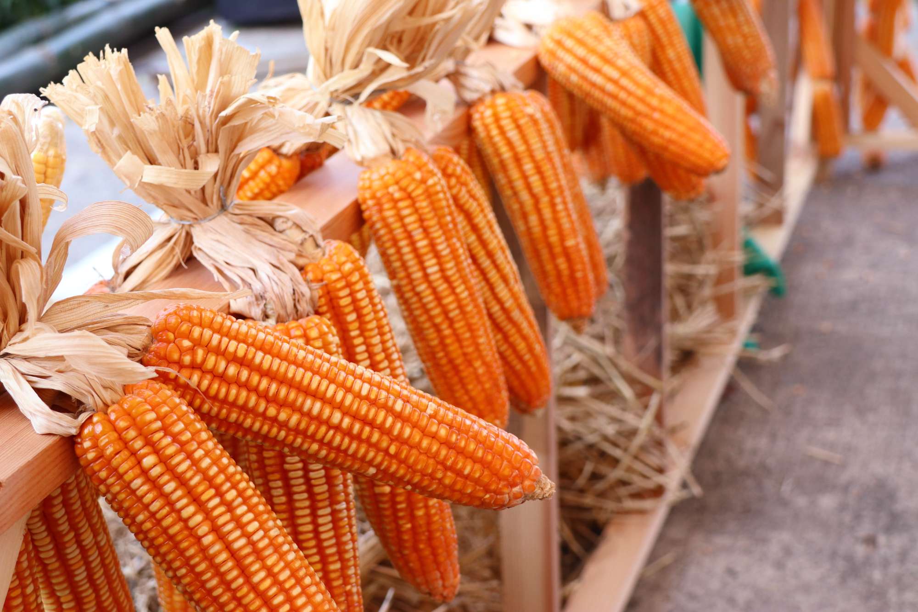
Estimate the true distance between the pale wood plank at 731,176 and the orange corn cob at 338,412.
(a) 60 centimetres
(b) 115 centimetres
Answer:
(b) 115 centimetres
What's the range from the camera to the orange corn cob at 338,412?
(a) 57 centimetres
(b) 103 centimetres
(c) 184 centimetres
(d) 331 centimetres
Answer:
(a) 57 centimetres
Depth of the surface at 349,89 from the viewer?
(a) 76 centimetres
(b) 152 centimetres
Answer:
(a) 76 centimetres
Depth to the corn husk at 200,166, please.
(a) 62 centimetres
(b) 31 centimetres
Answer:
(a) 62 centimetres
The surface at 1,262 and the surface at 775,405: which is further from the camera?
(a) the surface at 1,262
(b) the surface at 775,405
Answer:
(b) the surface at 775,405
